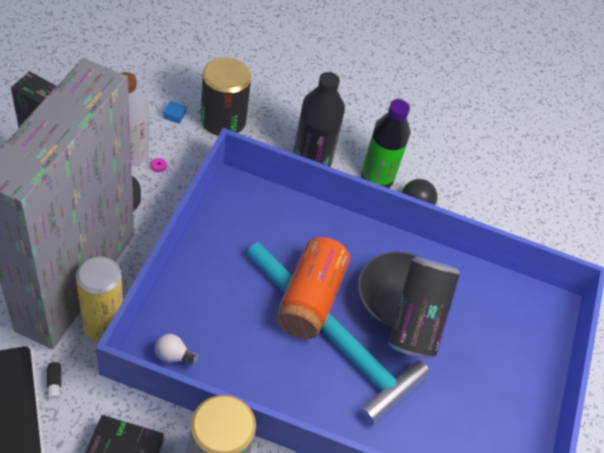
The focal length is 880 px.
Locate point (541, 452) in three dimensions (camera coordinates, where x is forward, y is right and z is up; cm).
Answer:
(115.2, 31.8, -30.0)

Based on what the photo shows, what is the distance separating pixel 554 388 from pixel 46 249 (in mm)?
704

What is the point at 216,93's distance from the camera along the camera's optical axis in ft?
4.334

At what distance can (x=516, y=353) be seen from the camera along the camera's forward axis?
123.6 centimetres

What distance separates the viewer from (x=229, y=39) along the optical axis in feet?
5.031

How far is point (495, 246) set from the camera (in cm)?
129.1

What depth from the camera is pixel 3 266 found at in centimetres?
102.5

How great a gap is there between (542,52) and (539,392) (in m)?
0.707

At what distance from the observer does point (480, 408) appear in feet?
3.867

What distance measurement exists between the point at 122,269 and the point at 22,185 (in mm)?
349

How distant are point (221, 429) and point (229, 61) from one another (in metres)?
0.594

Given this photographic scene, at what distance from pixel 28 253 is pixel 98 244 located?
17.9 centimetres

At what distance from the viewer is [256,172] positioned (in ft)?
4.439

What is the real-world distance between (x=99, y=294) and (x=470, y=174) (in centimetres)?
65.4

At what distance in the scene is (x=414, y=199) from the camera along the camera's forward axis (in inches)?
50.44

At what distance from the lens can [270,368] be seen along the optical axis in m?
1.173

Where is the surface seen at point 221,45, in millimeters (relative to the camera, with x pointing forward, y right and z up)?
(1522, -139, 314)

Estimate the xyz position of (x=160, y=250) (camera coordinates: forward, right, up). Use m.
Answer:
(1.182, -0.190, -0.032)
